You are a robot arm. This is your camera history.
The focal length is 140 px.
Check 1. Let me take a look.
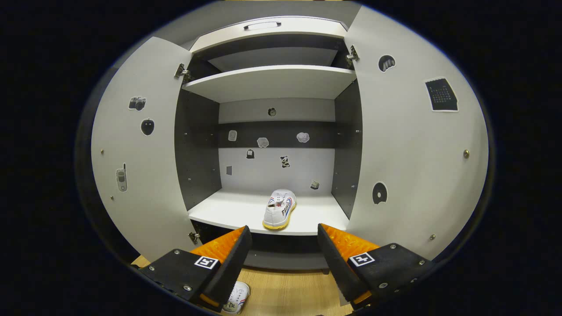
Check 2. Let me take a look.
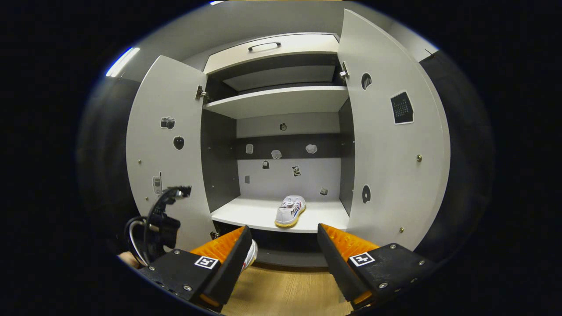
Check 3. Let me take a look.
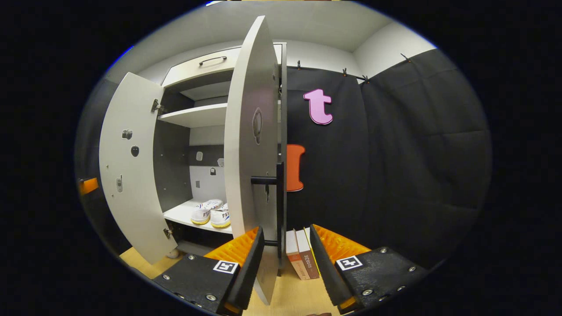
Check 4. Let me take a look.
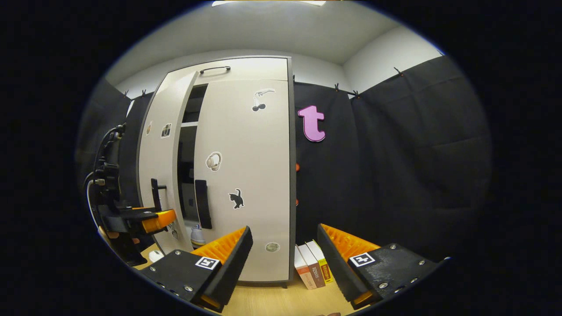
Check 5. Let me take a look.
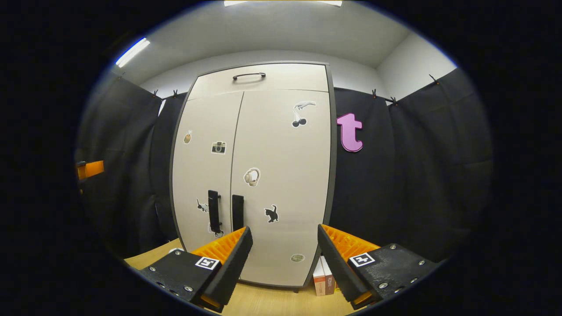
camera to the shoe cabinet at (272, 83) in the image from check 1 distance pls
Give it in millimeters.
370 millimeters
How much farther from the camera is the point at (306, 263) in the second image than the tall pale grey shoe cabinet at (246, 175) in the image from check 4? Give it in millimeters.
70 millimeters
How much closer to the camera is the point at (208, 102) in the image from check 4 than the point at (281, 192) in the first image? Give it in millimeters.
168 millimeters
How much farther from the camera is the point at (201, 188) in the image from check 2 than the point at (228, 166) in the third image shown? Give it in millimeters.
282 millimeters
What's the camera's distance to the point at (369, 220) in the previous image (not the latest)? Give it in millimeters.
746 millimeters
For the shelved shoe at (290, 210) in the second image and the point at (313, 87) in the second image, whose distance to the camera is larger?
The shelved shoe at (290, 210) in the second image
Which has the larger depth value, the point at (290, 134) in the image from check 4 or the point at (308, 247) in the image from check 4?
The point at (308, 247) in the image from check 4
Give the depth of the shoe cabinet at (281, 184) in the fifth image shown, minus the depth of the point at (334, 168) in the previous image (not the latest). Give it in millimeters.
-495 millimeters
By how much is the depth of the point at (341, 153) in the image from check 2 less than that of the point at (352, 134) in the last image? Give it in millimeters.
199 millimeters
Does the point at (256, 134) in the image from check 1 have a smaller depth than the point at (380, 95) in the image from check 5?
Yep
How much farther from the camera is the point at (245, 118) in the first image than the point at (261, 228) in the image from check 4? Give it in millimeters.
221 millimeters
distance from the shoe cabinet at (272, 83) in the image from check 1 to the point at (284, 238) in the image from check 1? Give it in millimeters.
671 millimeters
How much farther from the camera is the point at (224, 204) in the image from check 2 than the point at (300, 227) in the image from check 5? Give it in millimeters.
221 millimeters
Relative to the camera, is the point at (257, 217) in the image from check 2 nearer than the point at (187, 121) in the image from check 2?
Nope
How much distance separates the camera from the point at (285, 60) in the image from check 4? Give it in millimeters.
390 millimeters
